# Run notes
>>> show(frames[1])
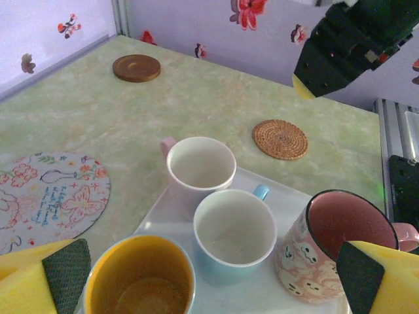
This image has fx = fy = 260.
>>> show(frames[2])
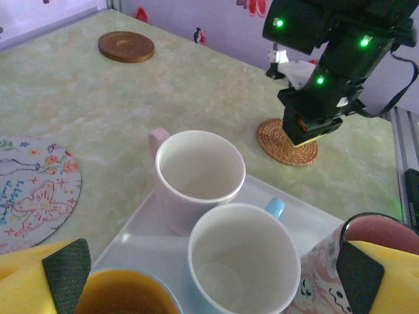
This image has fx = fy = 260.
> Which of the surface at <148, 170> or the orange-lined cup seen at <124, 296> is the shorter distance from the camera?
The orange-lined cup seen at <124, 296> is the nearer one.
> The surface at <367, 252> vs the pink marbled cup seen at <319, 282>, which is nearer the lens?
It's the surface at <367, 252>.
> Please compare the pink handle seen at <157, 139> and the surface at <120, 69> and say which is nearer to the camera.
The pink handle seen at <157, 139>, I think.
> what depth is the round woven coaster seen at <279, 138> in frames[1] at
The depth is 49.4cm.
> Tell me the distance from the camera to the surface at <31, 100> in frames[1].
Approximately 50.0cm.
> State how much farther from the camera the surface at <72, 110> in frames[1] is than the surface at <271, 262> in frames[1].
About 16.1cm.
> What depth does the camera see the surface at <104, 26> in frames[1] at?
71.3cm.
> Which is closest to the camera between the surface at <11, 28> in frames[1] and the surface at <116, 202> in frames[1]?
The surface at <116, 202> in frames[1] sits closer.
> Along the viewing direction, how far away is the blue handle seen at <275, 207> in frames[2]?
About 22.5cm from the camera.
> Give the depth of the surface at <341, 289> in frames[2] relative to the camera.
Depth: 17.8cm.
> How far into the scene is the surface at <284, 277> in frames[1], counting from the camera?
30.0cm, roughly.
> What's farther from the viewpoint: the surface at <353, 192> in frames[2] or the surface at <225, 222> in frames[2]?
Farther: the surface at <353, 192> in frames[2]
